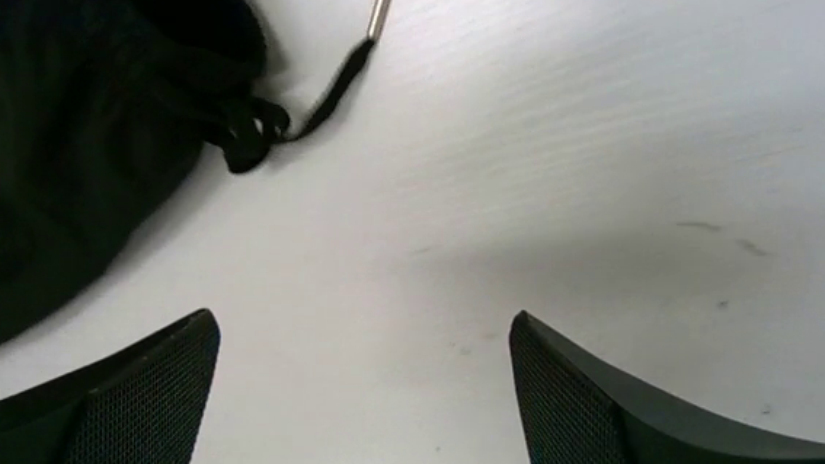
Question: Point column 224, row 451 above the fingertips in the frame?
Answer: No.

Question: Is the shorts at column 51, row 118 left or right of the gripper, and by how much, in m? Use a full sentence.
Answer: The lateral move that lines the hand up with the shorts at column 51, row 118 is 0.150 metres to the left.

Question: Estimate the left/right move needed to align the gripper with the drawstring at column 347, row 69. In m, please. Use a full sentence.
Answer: Seen from the wrist camera, the drawstring at column 347, row 69 is offset from the fingertips by 0.011 metres to the left.

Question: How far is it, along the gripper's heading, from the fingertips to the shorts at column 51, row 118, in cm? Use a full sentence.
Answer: Ignoring sideways offset, the shorts at column 51, row 118 is ahead of the fingertips along the approach axis by 13.4 centimetres.

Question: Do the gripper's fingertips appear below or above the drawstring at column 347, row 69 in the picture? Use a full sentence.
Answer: The gripper's fingertips appear below the drawstring at column 347, row 69 in the picture.

